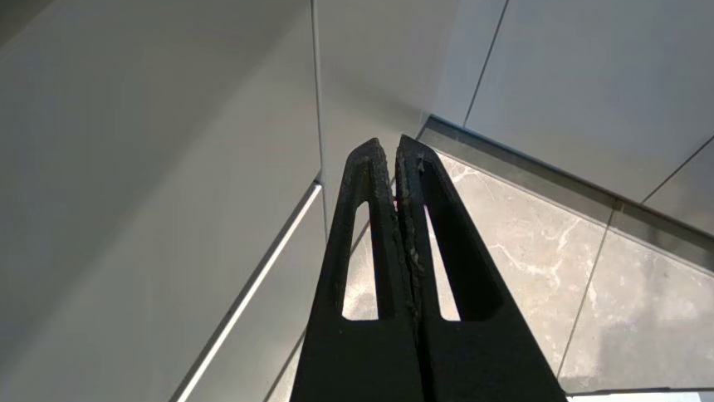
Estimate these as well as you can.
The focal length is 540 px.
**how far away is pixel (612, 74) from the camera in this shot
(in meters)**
About 0.716 meters

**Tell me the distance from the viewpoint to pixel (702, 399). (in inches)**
About 24.3 inches

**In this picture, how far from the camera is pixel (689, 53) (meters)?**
About 0.638 meters

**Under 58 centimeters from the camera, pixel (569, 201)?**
No

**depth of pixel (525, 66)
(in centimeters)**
About 77.8 centimeters

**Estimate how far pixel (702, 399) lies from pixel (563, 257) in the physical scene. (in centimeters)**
About 35.4 centimeters

